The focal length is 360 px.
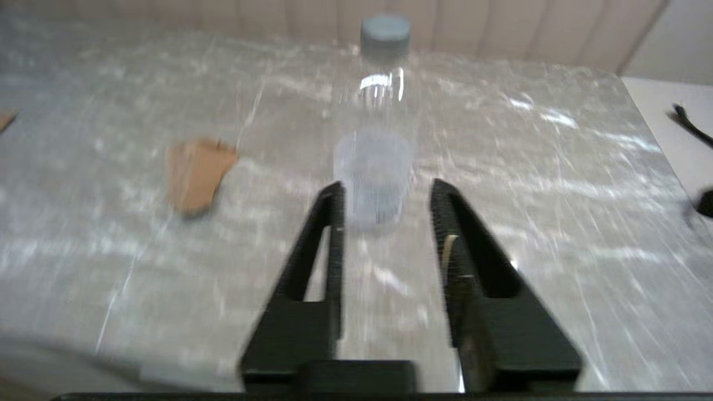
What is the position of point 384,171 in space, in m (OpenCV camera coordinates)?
(0.021, -0.025, 0.292)

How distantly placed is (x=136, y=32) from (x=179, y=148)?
0.319 metres

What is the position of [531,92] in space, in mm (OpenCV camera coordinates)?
(248, -157, 512)

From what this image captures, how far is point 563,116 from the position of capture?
0.481 metres

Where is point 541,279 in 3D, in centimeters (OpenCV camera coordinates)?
(16.6, 7.0, 32.4)

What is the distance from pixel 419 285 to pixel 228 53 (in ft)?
1.496

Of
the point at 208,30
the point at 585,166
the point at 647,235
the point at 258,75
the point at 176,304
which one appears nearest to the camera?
the point at 176,304

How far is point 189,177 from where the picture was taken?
37.8cm

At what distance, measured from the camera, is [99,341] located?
0.904 ft

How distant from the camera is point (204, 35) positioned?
1.905 feet

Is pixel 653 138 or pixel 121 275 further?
pixel 653 138

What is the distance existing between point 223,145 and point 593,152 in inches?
17.36

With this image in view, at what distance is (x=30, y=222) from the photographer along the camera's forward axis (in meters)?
0.341

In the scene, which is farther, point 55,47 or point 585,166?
point 55,47

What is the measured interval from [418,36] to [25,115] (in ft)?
1.775

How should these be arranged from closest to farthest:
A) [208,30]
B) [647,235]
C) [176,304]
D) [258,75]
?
[176,304]
[647,235]
[258,75]
[208,30]

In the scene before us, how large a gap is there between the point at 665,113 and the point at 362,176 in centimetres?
48.7

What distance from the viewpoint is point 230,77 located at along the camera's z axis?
0.509 metres

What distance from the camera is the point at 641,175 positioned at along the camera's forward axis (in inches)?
16.40

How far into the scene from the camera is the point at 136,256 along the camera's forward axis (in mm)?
323

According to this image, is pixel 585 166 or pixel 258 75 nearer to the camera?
pixel 585 166

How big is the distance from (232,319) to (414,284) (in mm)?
155

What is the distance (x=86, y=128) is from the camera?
42.8cm
